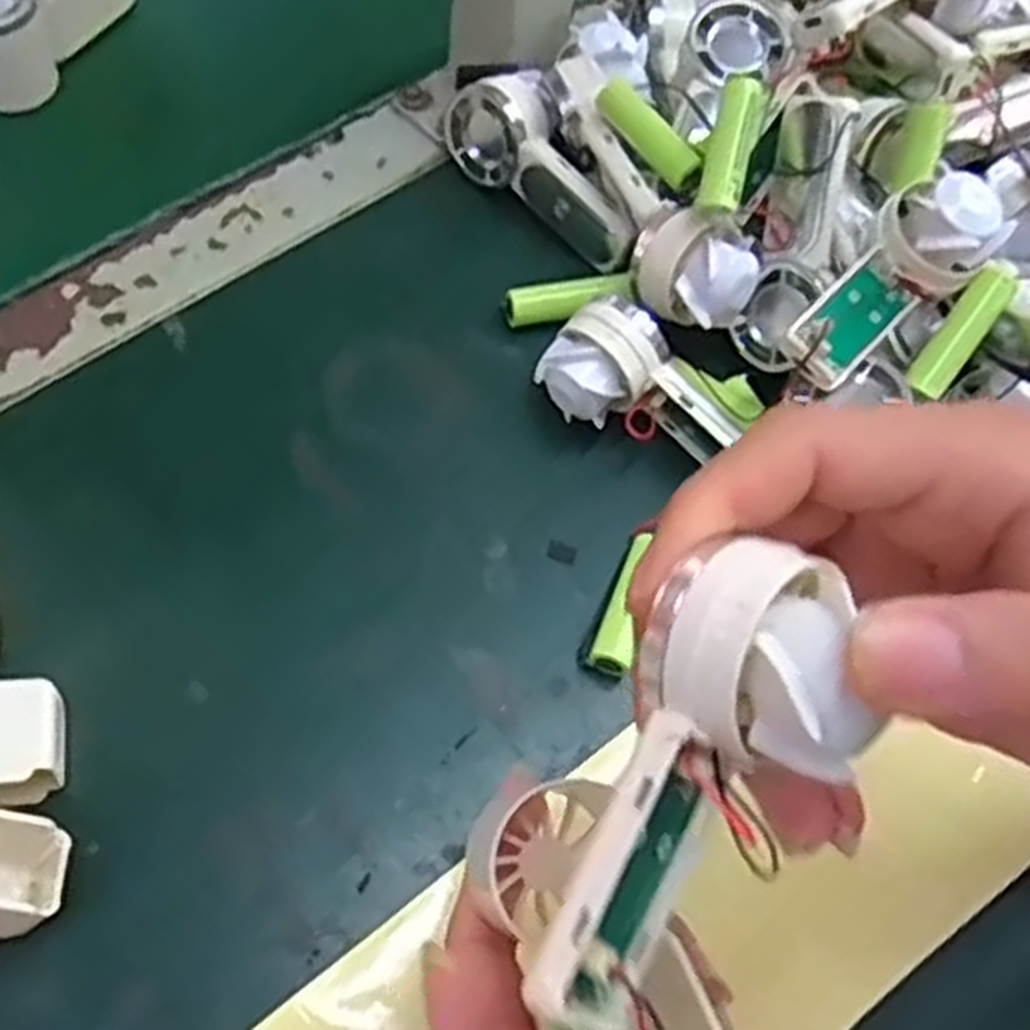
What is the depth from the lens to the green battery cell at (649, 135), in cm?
40.0
